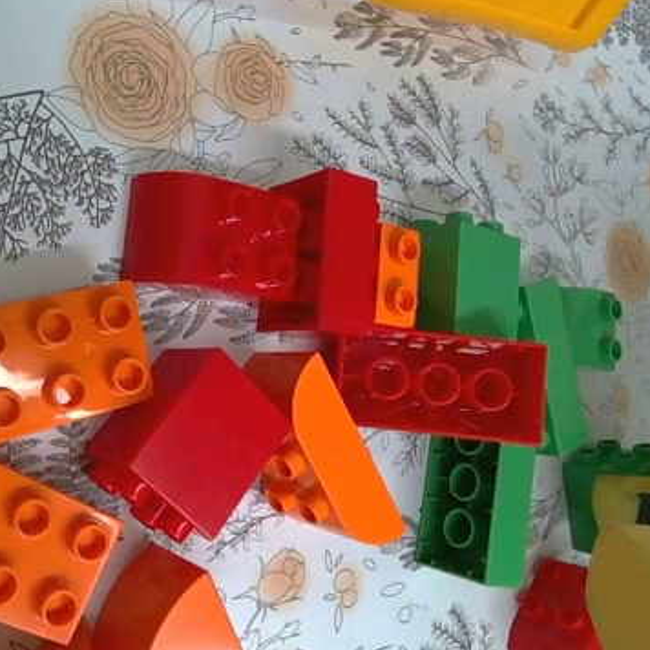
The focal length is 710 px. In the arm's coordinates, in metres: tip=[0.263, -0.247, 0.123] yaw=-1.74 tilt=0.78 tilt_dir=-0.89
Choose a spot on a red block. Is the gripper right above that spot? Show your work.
Red block: at (190, 444)
Where the gripper would land: (37, 483)
Offset right in the picture ≈ 0.034 m
Offset up in the picture ≈ 0.008 m
Picture right, in the arm's axes = (cos(yaw), sin(yaw)) = (cos(-1.74), sin(-1.74)) = (-0.168, -0.986)
Picture up, in the arm's axes = (-sin(yaw), cos(yaw)) = (0.986, -0.168)
Move = offset right × picture right + offset up × picture up = 0.034 × (-0.168, -0.986) + 0.008 × (0.986, -0.168) = (0.002, -0.035) m
New position = tip + move = (0.263, -0.247) + (0.002, -0.035) = (0.265, -0.282) m
Distance to move = √(0.002² + (-0.035)²) = 0.035 m
Lined up (within 0.02 m)? 0.035 ≥ 0.02, so no
